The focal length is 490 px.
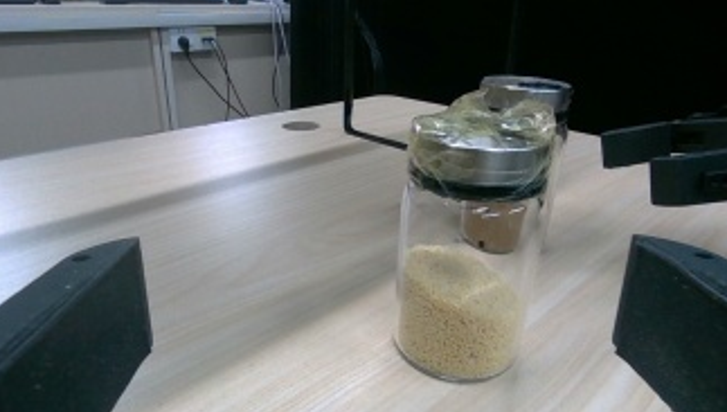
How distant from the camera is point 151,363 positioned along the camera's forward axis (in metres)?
0.216

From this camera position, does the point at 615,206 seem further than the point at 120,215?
Yes

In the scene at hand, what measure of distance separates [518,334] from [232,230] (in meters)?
0.209

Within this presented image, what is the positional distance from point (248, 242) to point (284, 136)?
0.895ft

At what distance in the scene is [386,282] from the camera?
289mm

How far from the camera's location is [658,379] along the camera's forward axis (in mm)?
83

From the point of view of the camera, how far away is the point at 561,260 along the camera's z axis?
0.323m

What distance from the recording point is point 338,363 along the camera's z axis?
0.733 ft

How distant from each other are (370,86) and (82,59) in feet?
2.960

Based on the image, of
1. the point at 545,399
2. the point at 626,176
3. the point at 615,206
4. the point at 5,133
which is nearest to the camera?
the point at 545,399

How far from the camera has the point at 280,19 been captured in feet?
6.148

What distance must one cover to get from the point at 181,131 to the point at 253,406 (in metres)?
0.466

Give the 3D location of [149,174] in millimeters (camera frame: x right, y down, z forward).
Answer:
(-200, -30, 448)

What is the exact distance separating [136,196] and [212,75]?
1520 mm

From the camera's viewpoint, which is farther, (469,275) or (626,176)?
(626,176)

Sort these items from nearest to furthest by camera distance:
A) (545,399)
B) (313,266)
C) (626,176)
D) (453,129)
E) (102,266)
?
(102,266) → (453,129) → (545,399) → (313,266) → (626,176)

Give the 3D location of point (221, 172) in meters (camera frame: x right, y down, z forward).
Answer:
(-0.134, -0.032, 0.459)

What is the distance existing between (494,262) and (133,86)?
1.685 m

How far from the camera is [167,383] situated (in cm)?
20.5

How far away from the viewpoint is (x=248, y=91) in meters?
1.914

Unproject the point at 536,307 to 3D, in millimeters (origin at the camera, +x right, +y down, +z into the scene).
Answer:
(95, 56, 271)

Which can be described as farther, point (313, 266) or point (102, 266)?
point (313, 266)

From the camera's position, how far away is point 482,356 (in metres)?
0.209
